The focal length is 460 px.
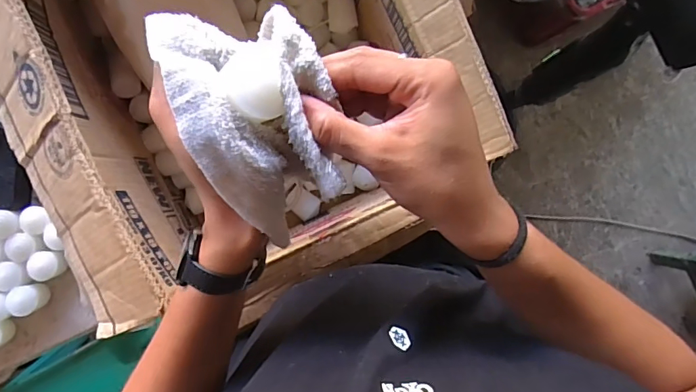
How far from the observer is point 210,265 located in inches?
10.69

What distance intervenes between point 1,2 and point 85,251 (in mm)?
218

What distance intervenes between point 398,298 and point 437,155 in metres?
0.136

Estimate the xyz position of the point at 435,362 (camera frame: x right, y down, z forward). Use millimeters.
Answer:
(50, 96, 269)

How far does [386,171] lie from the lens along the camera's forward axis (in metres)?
0.240

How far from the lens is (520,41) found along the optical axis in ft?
5.079

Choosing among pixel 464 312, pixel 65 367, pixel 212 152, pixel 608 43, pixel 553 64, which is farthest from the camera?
pixel 65 367

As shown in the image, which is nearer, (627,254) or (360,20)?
(360,20)

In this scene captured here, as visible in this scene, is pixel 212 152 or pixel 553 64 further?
pixel 553 64

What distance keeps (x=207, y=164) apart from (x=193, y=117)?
0.082 ft

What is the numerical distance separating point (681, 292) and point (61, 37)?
6.011 ft

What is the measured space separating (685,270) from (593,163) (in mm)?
419

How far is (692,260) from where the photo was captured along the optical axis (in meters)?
1.385

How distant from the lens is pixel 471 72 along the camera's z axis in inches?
16.70

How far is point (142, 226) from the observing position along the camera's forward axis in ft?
1.485

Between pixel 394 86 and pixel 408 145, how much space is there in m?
0.032

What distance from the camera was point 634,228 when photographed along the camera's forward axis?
1.556m

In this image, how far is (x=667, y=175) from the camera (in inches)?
62.78

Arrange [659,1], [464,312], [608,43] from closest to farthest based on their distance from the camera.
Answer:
[464,312], [659,1], [608,43]

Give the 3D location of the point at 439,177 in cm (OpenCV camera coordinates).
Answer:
(4.8, -1.0, 23.9)

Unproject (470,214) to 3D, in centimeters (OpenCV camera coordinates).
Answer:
(6.7, 1.0, 25.1)

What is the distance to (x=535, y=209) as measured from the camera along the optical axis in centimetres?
153.3

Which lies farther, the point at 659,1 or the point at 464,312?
the point at 659,1
